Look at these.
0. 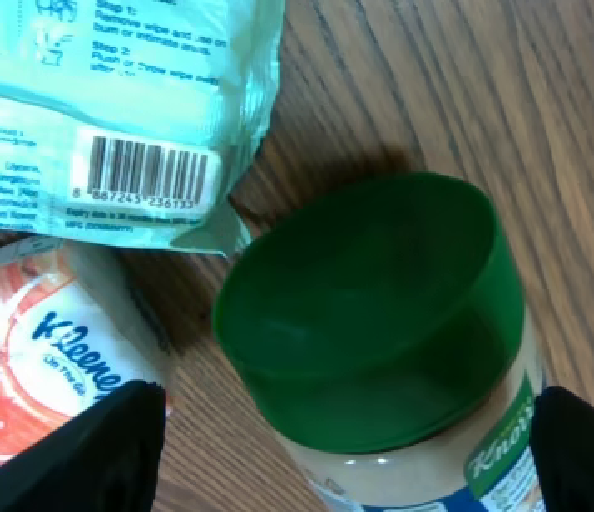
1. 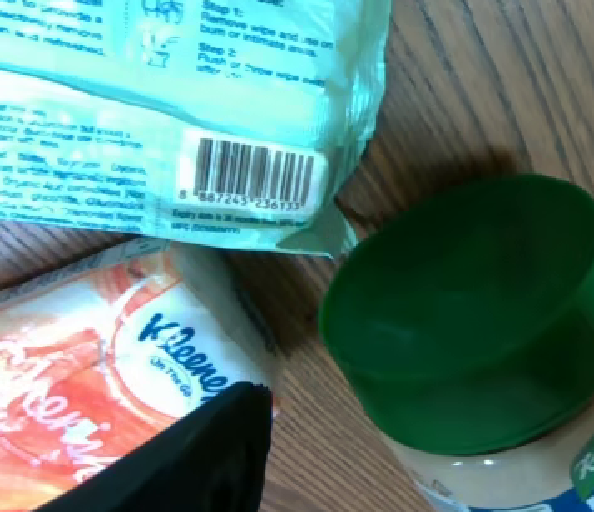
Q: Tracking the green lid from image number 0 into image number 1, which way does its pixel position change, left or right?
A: Right
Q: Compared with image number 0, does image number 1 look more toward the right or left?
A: Left
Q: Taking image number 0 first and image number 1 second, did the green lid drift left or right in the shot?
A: Right
